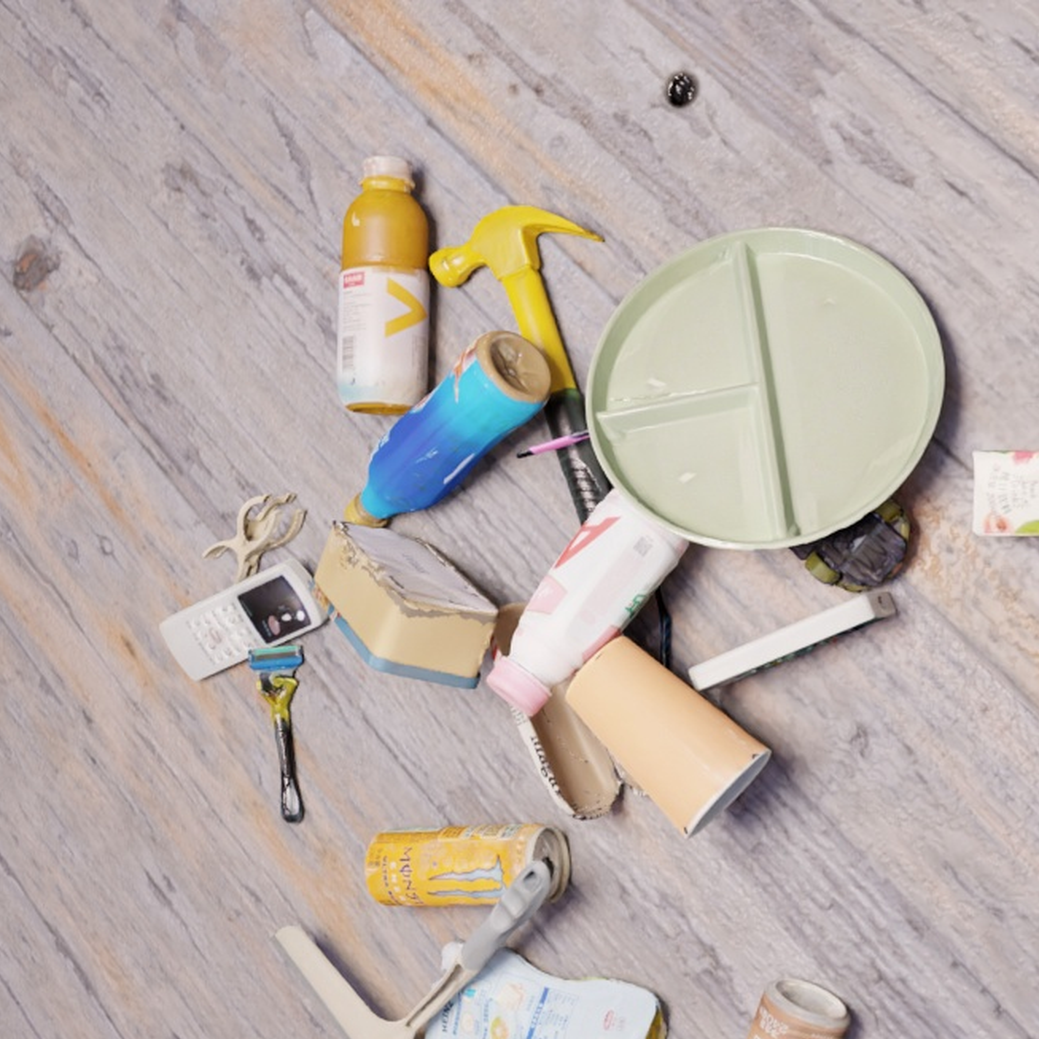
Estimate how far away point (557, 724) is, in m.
0.97
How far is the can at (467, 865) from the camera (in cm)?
106.5
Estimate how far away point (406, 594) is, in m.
1.00
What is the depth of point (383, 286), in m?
1.06
